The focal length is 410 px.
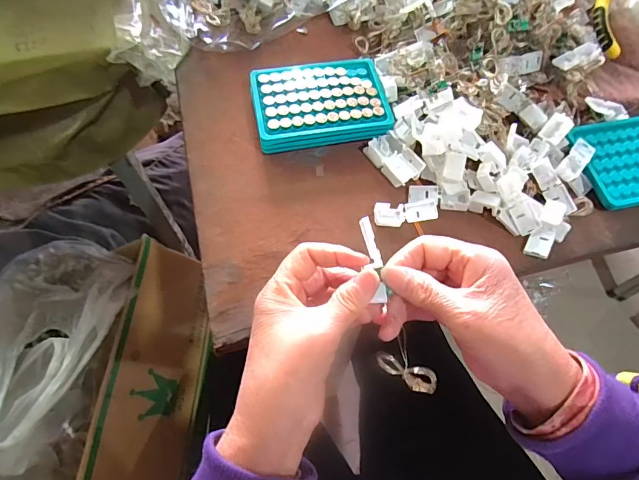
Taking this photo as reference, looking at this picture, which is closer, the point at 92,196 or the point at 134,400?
the point at 134,400

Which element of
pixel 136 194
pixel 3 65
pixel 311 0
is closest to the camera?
pixel 3 65

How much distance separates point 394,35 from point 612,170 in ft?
0.889

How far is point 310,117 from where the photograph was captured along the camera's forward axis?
1.313ft

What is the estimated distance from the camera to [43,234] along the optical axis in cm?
76.5

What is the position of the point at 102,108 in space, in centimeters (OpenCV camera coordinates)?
(-25.7, -15.6, 48.8)

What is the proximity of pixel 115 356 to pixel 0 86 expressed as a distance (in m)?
0.335

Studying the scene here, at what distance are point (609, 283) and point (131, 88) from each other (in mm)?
1256

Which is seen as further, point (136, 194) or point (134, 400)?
point (136, 194)

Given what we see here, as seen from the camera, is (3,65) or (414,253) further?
(3,65)

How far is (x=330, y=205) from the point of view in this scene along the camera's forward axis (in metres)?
0.382

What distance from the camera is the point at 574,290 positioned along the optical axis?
1.124m

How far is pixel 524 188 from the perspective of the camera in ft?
1.269

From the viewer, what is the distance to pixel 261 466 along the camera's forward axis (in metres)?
0.220

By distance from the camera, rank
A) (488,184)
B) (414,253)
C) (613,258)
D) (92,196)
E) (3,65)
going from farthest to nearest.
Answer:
(613,258) > (92,196) > (3,65) > (488,184) > (414,253)

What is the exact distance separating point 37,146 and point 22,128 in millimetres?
32

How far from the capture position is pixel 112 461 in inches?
19.85

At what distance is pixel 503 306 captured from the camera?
232 millimetres

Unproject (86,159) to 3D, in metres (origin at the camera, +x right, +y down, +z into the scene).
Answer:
(-0.313, -0.108, 0.552)

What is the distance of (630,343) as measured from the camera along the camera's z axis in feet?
3.472

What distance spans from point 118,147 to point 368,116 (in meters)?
0.359

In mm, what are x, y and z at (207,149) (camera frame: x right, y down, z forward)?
(-112, -91, 412)

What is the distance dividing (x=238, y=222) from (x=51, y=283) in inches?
17.83
